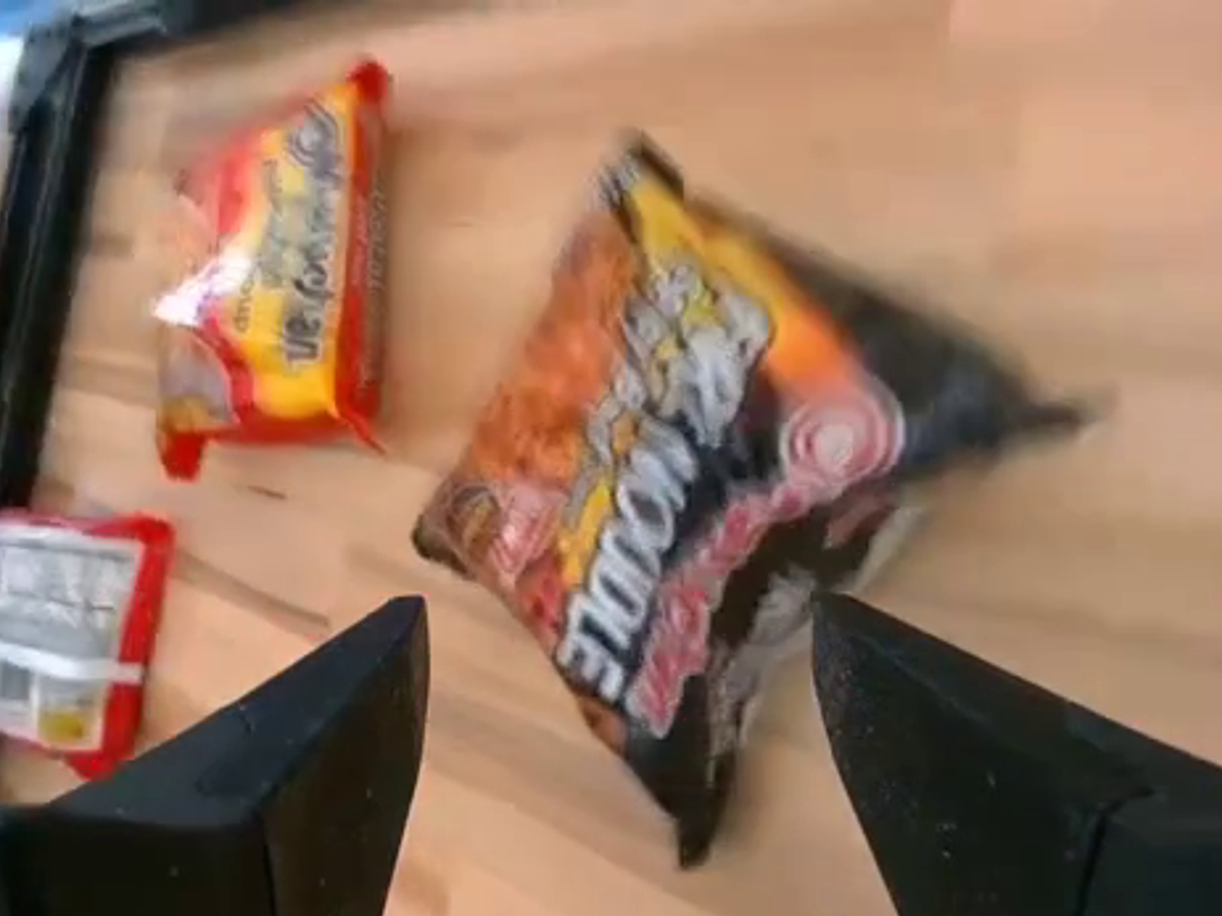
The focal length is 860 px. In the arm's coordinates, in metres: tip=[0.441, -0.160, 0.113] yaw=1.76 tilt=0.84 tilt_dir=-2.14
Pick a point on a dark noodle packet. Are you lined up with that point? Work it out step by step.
Dark noodle packet: pixel (729, 571)
Spot straight below the gripper: (908, 633)
Offset right in the image: about -0.026 m
Offset up in the image: about 0.013 m
Image right, in the arm's axes = (cos(yaw), sin(yaw)) = (cos(1.76), sin(1.76)) = (-0.188, 0.982)
Image up, in the arm's axes = (-sin(yaw), cos(yaw)) = (-0.982, -0.188)
Move = offset right * image right + offset up * image up = -0.026 * (-0.188, 0.982) + 0.013 * (-0.982, -0.188) = (-0.008, -0.028) m
Goal = tip + move = (0.441, -0.160) + (-0.008, -0.028) = (0.433, -0.188) m
Distance to move = sqrt((-0.008)^2 + (-0.028)^2) = 0.029 m
Lined up (within 0.02 m)? 0.029 >= 0.02, so no
